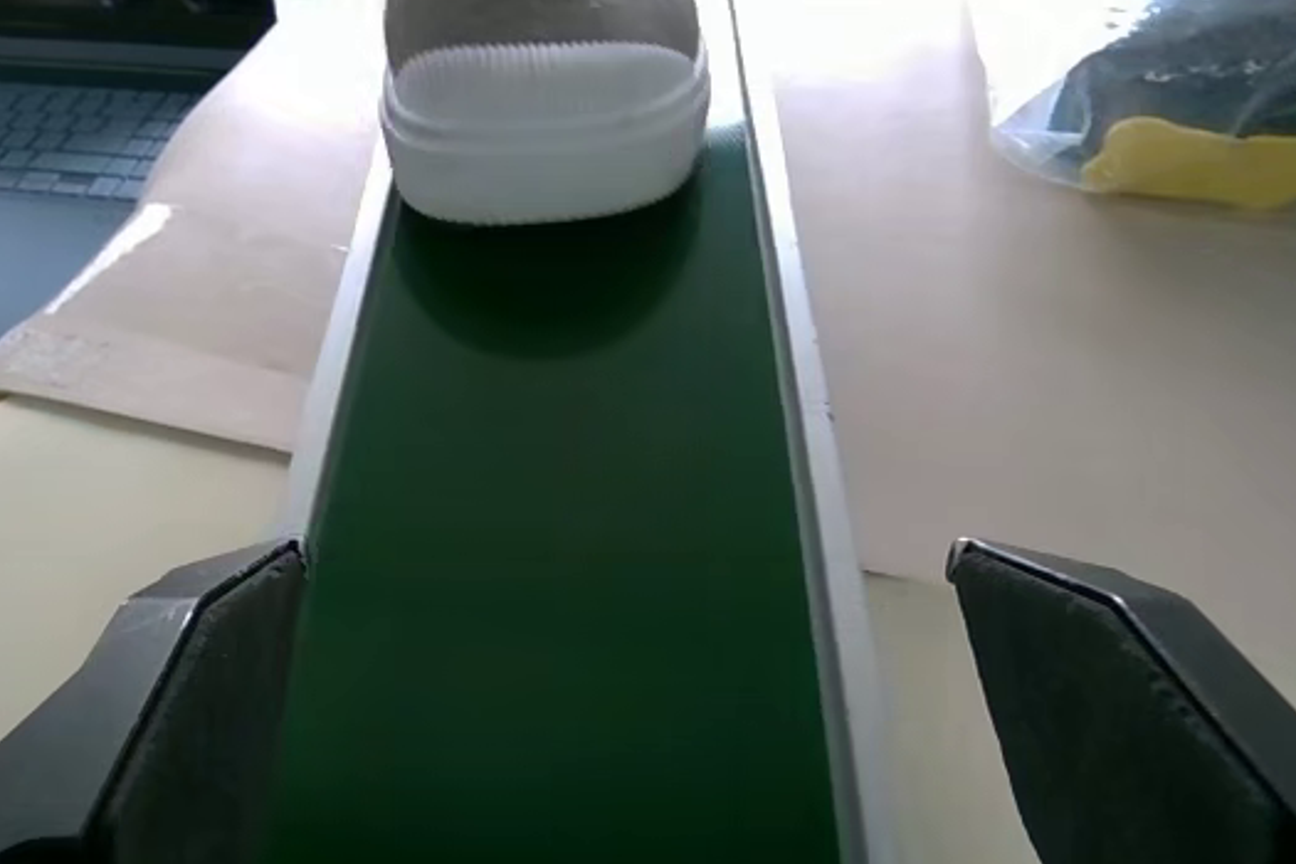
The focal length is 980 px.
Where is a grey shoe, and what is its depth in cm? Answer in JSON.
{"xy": [544, 92], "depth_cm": 18.8}
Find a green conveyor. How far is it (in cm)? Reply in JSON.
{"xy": [583, 455], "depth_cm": 16.2}
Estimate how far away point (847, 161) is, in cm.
33.9
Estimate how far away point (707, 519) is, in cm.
15.4
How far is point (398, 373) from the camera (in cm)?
17.4
